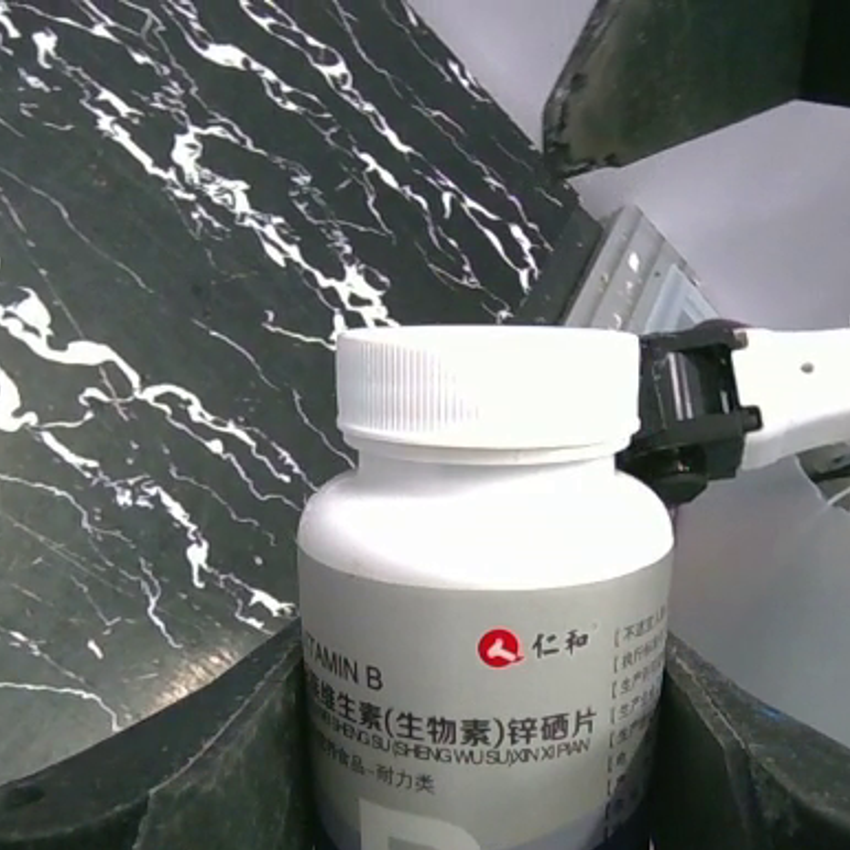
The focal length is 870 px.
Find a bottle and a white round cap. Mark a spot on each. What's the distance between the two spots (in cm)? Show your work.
Bottle: at (489, 567), depth ≈ 9.6 cm
White round cap: at (426, 386), depth ≈ 9.6 cm
Offset across the image ≈ 2.1 cm
Depth offset = 9.6 - 9.6 = 0.0 cm
Distance = √(offset across the image² + depth offset²) = √(2.1² + 0.0²) = 2.1 cm
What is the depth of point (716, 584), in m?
0.65
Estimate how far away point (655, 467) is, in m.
0.46
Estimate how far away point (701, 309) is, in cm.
75.2
